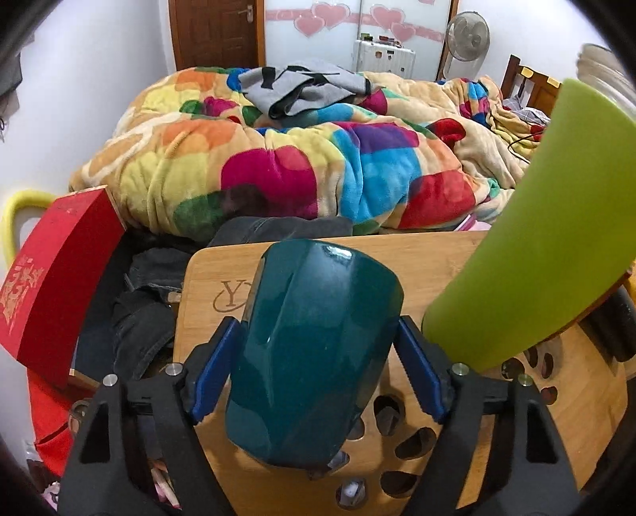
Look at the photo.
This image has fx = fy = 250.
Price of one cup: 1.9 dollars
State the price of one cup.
1.9 dollars
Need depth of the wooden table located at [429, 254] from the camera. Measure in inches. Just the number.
7.3
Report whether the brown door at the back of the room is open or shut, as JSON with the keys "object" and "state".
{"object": "brown door", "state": "shut"}
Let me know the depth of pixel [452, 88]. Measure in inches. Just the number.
25.9
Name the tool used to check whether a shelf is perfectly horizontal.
A spirit level
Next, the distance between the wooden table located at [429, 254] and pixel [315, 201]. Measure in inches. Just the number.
7.7
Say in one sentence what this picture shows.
A two-fingered gripper is around a dark teal cup on a small wooden surface, with a bed under a colourful blanket behind it.
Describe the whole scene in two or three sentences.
A gripper with black and blue fingers reaches over a light wooden surface with holes in it, around a dark teal cup, with a tall lime-green cylindrical object to the right. A red box and dark clothing are on the left. Behind them is a bed with a multicoloured blanket, and further back are a brown door, a white fan and panels decorated with pink hearts.
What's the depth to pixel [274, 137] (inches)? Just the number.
12.9
